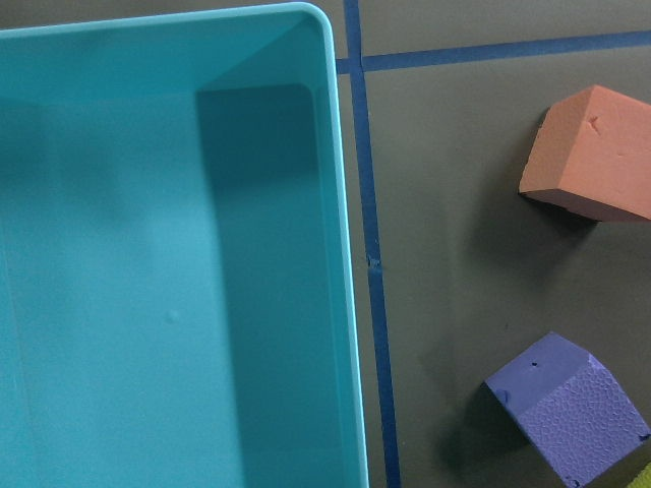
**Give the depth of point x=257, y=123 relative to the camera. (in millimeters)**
about 319mm

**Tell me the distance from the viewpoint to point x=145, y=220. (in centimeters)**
about 32.4cm

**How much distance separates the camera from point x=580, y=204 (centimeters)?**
about 29.1cm

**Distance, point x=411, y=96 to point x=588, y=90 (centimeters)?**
about 10.6cm

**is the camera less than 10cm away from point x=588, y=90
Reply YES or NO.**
NO

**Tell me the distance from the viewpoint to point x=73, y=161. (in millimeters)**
about 320mm

